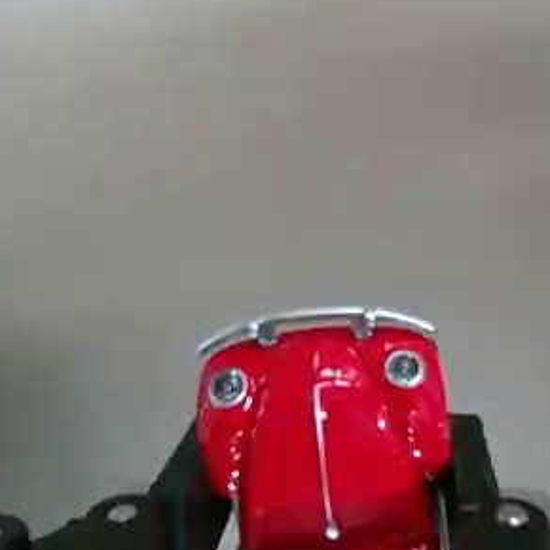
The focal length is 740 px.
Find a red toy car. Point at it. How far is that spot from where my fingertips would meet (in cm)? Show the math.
Where the fingertips would meet: at (341, 448), depth: about 15.6 cm
Red toy car: at (321, 403), depth: about 12.5 cm
Forward = object depth - fingertip depth = 12.5 - 15.6 = -3.1 cm
Right of the fingertips: about -0.2 cm
Down from the fingertips: about -1.8 cm
Total distance = sqrt(forward^2 + right^2 + down^2) = sqrt((-3.1)^2 + (-0.2)^2 + (-1.8)^2) = 3.6 cm
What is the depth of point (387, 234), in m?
0.303
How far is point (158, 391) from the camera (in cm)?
33.1
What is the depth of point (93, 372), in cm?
32.6
